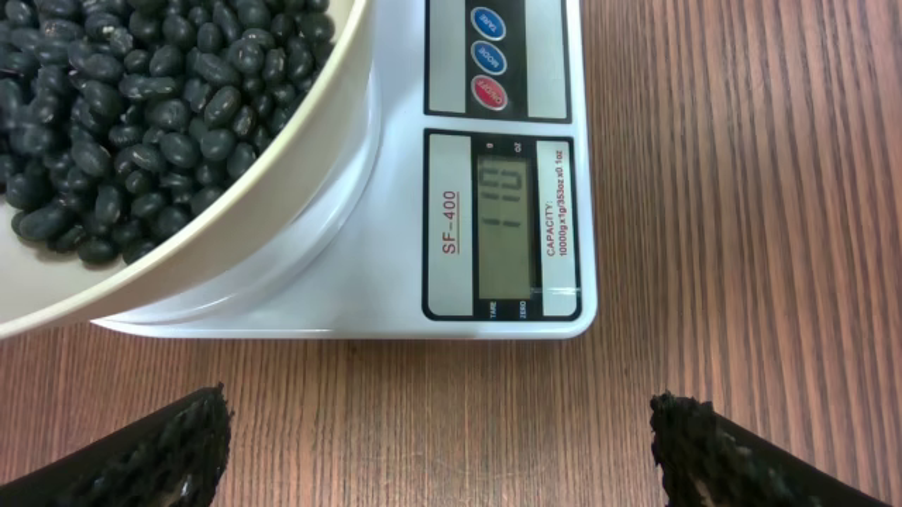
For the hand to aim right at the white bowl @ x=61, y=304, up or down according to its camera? up
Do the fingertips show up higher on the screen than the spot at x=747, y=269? no
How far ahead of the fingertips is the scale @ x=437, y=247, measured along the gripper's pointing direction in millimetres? 72 millimeters
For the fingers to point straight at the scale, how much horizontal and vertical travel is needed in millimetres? left by 4 millimeters, then up by 5 millimeters
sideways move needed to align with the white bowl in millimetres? left by 60 millimeters
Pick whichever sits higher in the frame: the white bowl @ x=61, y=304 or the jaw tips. the white bowl @ x=61, y=304
